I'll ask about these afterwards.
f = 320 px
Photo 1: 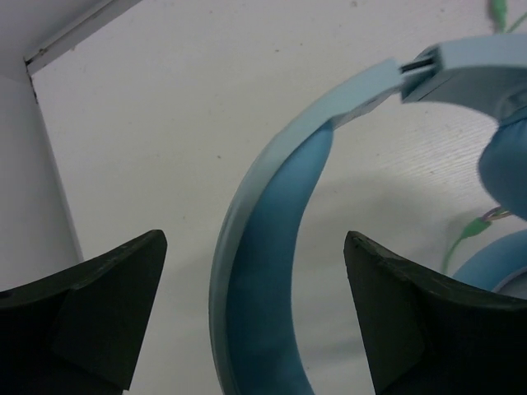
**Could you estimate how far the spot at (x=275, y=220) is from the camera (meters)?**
Approximately 0.102 m

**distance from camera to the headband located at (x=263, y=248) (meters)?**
Approximately 0.103 m

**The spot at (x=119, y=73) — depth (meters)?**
Approximately 0.450 m

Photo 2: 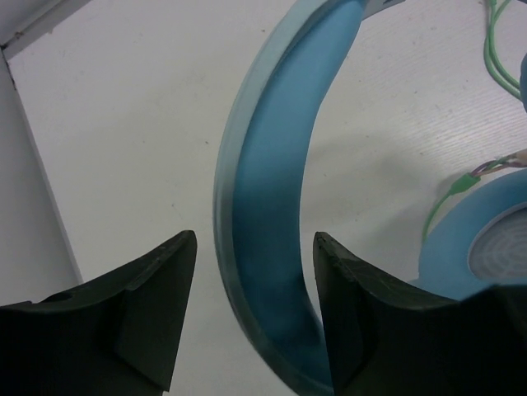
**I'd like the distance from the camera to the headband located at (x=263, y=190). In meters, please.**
Approximately 0.110 m

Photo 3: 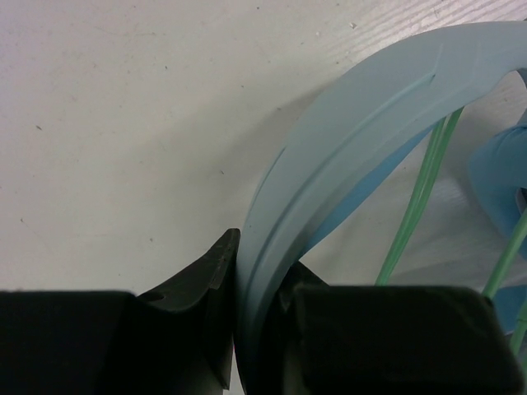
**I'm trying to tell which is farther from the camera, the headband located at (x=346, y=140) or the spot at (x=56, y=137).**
The spot at (x=56, y=137)

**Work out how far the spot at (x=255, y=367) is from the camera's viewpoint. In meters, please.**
Approximately 0.089 m

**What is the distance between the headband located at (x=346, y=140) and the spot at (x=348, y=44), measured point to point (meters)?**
Approximately 0.142 m

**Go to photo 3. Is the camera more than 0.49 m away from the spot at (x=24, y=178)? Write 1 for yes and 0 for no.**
0

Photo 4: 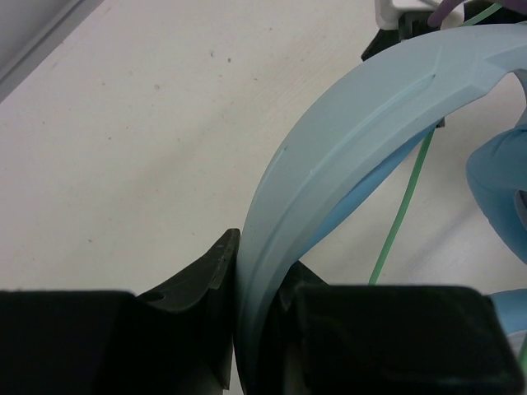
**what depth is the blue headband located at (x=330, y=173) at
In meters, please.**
Approximately 0.076 m

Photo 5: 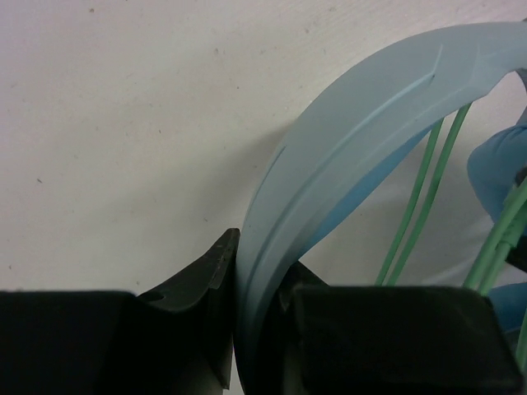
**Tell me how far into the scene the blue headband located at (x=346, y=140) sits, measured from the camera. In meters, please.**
Approximately 0.076 m

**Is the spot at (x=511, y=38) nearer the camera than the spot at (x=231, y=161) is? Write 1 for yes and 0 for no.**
1

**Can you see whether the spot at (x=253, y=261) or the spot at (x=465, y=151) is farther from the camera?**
The spot at (x=465, y=151)

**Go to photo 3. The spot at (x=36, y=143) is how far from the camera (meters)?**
Approximately 0.251 m

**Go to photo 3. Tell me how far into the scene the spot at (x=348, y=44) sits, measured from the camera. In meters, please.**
Approximately 0.189 m

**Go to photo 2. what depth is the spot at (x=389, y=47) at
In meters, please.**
Approximately 0.330 m

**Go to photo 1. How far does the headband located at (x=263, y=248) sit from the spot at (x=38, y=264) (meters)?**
Approximately 0.534 m

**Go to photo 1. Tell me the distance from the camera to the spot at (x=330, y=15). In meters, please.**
Approximately 0.362 m

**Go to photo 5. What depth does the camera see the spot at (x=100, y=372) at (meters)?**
Approximately 0.031 m

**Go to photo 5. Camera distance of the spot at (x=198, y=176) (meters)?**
Approximately 0.256 m

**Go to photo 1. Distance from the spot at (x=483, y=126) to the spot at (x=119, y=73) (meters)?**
Approximately 0.456 m

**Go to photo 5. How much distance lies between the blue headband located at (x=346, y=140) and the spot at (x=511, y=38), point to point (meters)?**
Approximately 0.048 m

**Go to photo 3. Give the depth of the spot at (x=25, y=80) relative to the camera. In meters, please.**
Approximately 0.234 m

